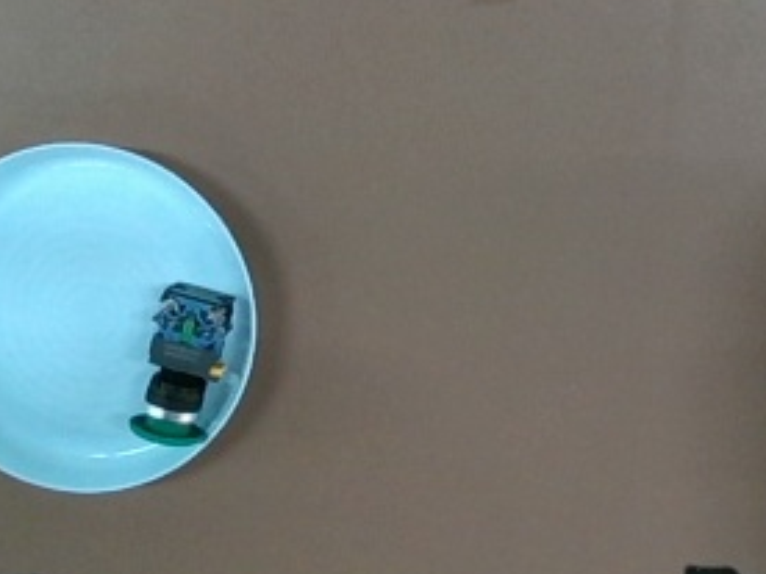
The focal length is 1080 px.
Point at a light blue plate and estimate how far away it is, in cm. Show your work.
Pixel: (45, 267)
Endpoints: (81, 145), (81, 492)
Apparent size = 492 - 145 = 347 px
Physical size ≈ 18.3 cm
Depth = focal length · physical size / apparent size = 1080 · 18.3 / 347 = 57.0 cm
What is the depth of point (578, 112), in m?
0.552
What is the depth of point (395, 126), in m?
0.556
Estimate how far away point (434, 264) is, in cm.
56.3
